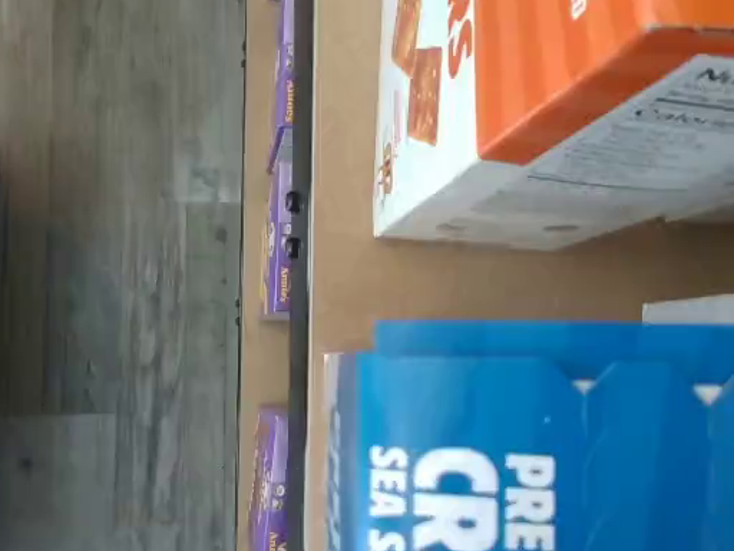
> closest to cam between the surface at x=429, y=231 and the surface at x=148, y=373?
The surface at x=429, y=231.
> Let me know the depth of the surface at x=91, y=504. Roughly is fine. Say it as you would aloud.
Ninety-eight centimetres.
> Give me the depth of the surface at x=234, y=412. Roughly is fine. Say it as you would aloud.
One hundred two centimetres.
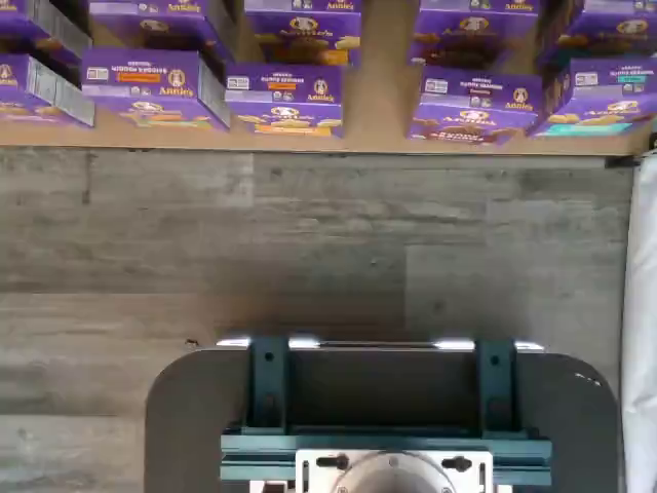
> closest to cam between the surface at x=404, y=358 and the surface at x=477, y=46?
The surface at x=404, y=358.
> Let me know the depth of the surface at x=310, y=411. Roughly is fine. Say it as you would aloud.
Sixty-six centimetres.
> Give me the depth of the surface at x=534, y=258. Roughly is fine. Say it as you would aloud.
Ninety-eight centimetres.
